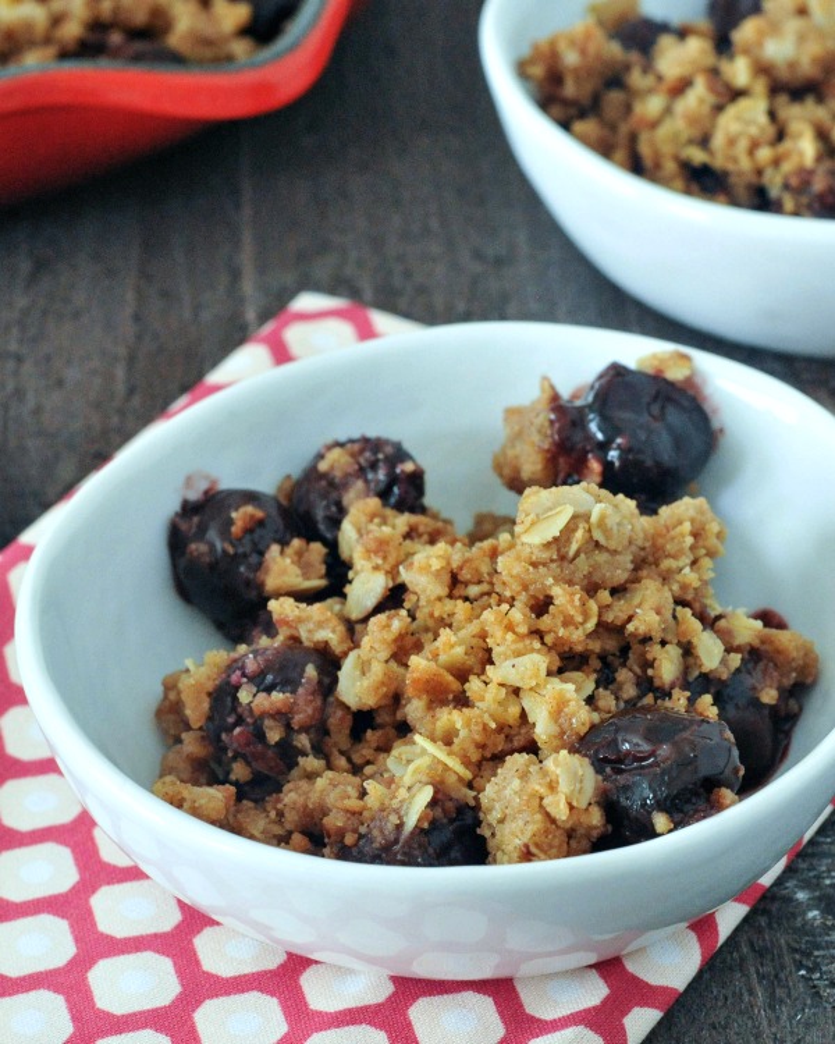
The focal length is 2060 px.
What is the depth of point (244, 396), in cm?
38.0
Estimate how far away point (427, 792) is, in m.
0.308
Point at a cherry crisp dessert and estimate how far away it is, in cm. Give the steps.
Location: (482, 647)
Endpoints: (159, 703), (771, 609)
Size in the image = sqrt((771 - 159)**2 + (703 - 609)**2) = 619 px
Real size ~ 9.9 cm
Depth = focal length * real size / size in the image = 2060 * 9.9 / 619 = 32.9 cm
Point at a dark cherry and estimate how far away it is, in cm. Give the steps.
Location: (658, 767)
Endpoints: (601, 778), (736, 753)
Size in the image = sqrt((736 - 601)**2 + (778 - 753)**2) = 137 px
Real size ~ 2.0 cm
Depth = focal length * real size / size in the image = 2060 * 2.0 / 137 = 30.1 cm
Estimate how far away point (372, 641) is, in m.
0.333
